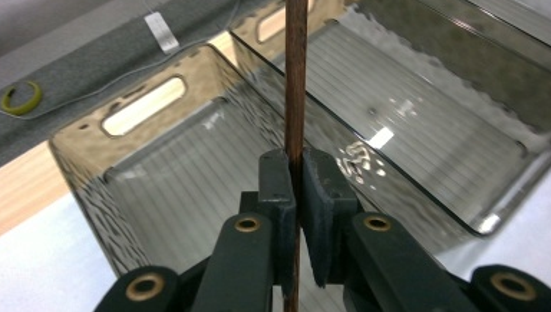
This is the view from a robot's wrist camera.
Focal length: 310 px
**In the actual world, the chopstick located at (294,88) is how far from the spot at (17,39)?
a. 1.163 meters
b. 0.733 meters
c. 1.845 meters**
c. 1.845 meters

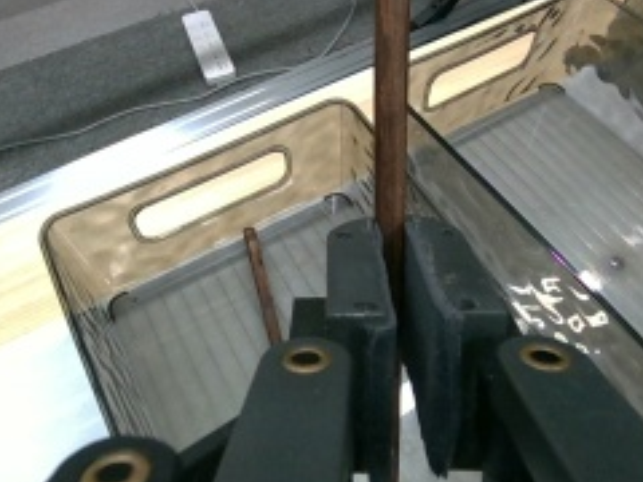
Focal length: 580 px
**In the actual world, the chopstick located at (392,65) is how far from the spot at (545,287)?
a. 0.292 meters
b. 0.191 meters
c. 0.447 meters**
b. 0.191 meters

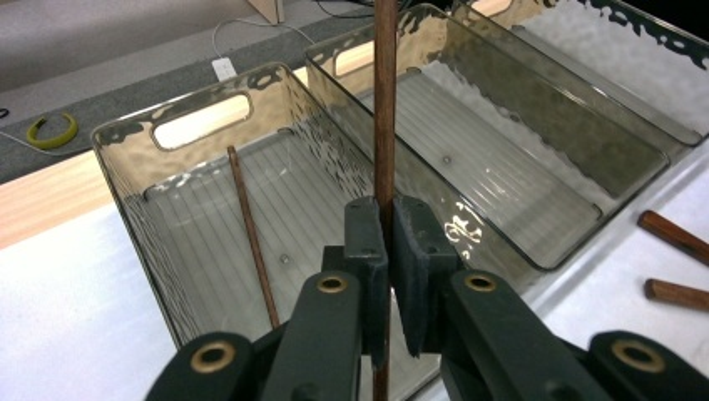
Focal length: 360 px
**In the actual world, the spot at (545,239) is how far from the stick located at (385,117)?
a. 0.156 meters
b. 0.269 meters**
b. 0.269 meters

